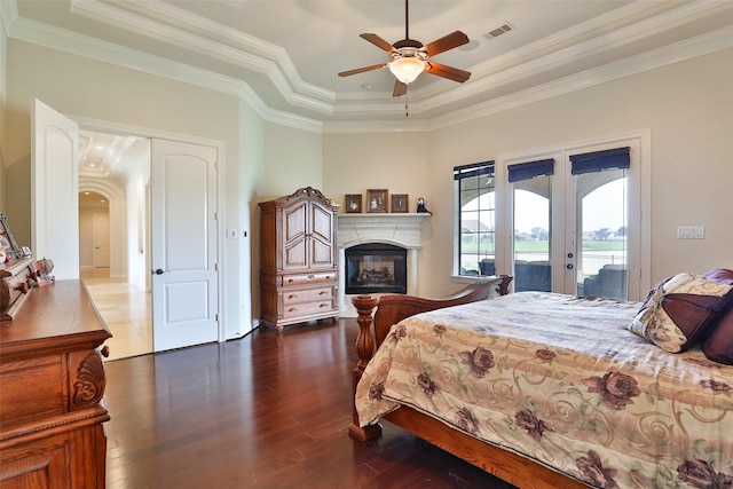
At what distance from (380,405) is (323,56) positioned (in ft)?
12.5

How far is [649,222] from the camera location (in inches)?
149

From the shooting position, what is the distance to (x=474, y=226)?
536 centimetres

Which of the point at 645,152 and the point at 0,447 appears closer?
the point at 0,447

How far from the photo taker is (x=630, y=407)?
4.19ft

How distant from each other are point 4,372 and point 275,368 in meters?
2.78

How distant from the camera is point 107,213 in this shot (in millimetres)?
14562

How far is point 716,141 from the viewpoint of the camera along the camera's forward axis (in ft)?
11.1

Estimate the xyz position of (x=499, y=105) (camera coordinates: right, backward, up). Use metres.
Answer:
(1.78, -4.92, 1.85)

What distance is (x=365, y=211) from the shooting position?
583 cm

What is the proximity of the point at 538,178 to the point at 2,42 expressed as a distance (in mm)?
5475

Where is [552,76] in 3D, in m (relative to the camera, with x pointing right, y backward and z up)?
(2.15, -4.26, 1.94)

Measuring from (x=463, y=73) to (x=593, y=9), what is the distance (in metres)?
1.44

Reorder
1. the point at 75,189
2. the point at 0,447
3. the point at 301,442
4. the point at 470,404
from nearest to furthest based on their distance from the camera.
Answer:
1. the point at 0,447
2. the point at 470,404
3. the point at 301,442
4. the point at 75,189

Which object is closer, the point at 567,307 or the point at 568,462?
the point at 568,462

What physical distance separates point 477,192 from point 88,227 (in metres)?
15.1

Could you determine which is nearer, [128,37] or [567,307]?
[567,307]

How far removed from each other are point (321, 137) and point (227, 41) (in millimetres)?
2314

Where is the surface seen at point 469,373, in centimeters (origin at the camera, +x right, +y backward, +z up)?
(48, -172, -60)

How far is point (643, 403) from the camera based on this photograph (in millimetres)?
1256

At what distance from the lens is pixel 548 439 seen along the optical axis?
1.46 meters

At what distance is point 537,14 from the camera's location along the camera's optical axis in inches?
138

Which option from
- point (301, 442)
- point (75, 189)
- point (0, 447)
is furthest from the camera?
point (75, 189)
